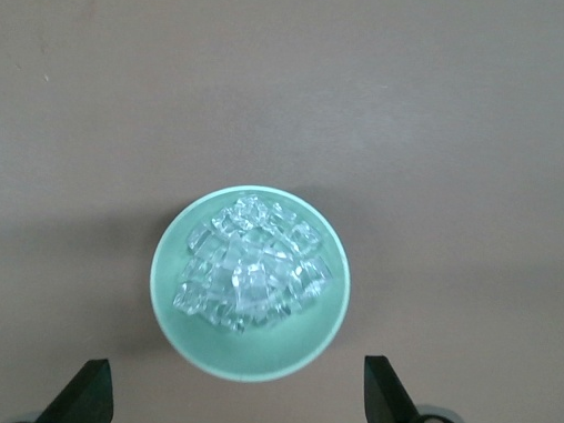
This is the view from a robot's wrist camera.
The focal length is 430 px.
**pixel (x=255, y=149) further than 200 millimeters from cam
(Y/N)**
Y

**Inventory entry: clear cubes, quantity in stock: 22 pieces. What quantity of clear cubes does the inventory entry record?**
The entry records 22 pieces.

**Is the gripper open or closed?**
The gripper is open.

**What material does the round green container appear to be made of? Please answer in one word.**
Plastic

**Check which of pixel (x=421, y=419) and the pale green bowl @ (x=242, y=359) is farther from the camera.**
the pale green bowl @ (x=242, y=359)

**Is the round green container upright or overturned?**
Upright

